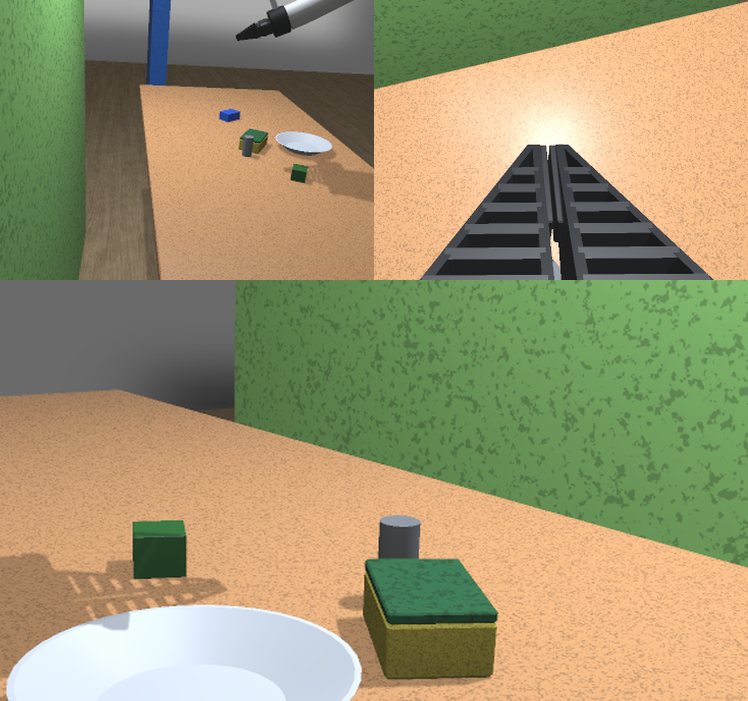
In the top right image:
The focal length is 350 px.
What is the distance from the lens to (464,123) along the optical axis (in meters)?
0.422

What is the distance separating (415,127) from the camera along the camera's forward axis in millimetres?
414

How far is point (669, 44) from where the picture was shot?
47.8 cm

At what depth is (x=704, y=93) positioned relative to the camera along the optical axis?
46.4cm

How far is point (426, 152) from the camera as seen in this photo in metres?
0.408
